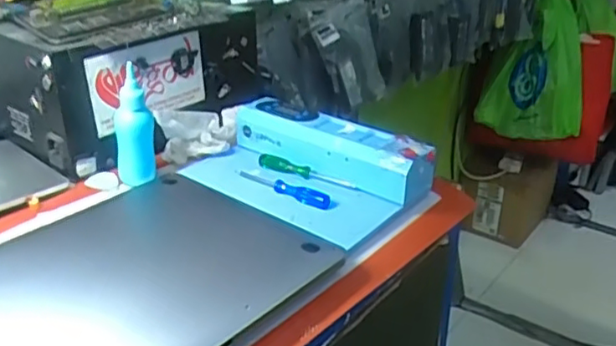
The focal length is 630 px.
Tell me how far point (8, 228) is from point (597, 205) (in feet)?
7.005

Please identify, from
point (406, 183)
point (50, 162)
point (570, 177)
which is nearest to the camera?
point (406, 183)

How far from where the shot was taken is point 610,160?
2.303 m

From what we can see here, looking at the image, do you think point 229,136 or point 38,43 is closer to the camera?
point 38,43

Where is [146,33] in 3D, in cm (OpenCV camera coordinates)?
(-15.6, -13.5, 61.2)

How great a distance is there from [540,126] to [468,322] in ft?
1.869

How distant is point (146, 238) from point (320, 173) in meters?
0.178

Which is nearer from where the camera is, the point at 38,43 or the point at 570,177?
the point at 38,43

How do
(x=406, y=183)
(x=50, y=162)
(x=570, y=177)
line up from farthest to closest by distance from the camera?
(x=570, y=177), (x=50, y=162), (x=406, y=183)

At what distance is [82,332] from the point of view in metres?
0.592

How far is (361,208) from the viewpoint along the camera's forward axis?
570mm

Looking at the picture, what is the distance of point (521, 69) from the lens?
5.610 feet

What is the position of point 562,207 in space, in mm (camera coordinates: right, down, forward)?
(880, 120, 2178)

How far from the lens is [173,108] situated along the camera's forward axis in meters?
0.671

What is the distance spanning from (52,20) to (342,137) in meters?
0.294

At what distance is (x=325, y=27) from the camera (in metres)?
0.925

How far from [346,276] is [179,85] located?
0.998 feet

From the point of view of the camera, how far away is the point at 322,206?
563mm

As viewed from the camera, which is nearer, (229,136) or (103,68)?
(103,68)

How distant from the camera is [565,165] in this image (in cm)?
210.7

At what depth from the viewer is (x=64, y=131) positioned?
599mm

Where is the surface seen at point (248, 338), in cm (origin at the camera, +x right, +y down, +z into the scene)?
(-3.9, 11.0, 41.6)

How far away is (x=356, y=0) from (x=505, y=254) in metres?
1.175
